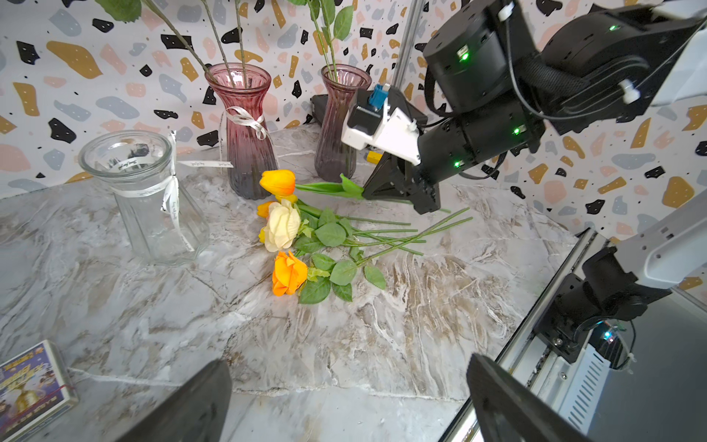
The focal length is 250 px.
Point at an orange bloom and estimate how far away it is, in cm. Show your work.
Position in the image: (291, 269)
Edges: (273, 272), (306, 277)
Apparent size = sqrt((306 - 273)^2 + (277 - 272)^2) = 33 px
True size ≈ 5.2 cm
Depth = focal length * true size / apparent size = 250 * 5.2 / 33 = 39.4 cm
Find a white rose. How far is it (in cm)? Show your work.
Position in the image: (281, 231)
Edges: (277, 250), (287, 200)
Apparent size = sqrt((287 - 277)^2 + (250 - 200)^2) = 51 px
True size ≈ 8.3 cm
Depth = focal length * true size / apparent size = 250 * 8.3 / 51 = 40.7 cm
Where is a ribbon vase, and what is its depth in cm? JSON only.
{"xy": [241, 93], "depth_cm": 36.7}
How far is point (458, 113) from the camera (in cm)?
24.4
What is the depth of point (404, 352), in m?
0.39
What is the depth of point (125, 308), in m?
0.36
